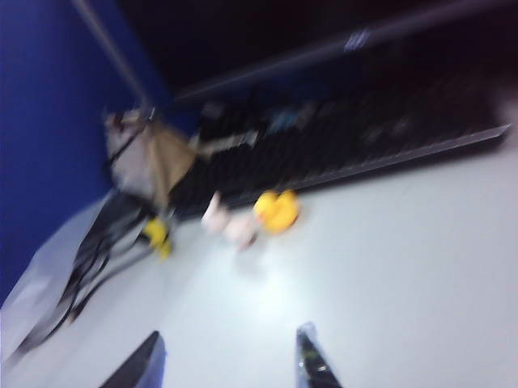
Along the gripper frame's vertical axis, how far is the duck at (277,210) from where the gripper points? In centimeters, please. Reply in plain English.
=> The gripper's vertical error to the duck at (277,210), expressed in its own frame, is 15 cm down.
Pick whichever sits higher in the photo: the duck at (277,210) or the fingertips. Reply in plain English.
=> In the photo, the duck at (277,210) appears higher than the fingertips.
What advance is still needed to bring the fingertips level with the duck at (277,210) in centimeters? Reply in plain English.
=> About 28 cm.
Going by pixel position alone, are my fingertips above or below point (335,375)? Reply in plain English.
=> The fingertips appear above point (335,375) in the photo.
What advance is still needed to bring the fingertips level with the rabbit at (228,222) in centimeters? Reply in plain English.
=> About 28 cm.
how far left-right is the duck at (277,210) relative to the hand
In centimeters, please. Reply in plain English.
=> 2 cm right to line up with the duck at (277,210).
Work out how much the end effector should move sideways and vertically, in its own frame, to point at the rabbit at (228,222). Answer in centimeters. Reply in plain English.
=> The in-plane displacement from the gripper axis to the rabbit at (228,222) amounts to 4 cm left and 17 cm down.
